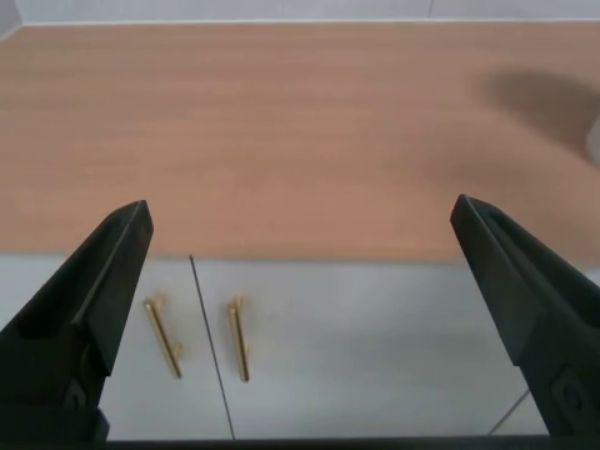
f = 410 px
**Question:** Estimate depth: the point at (524,60).
**Answer:** 0.669 meters

**Question:** Determine whether the point at (209,364) is positioned at a distance of less than 0.4 meters from the camera. Answer yes or no.
**Answer:** No

**Question:** Looking at this photo, what's the depth of the point at (480,179)?
**Answer:** 0.415 meters

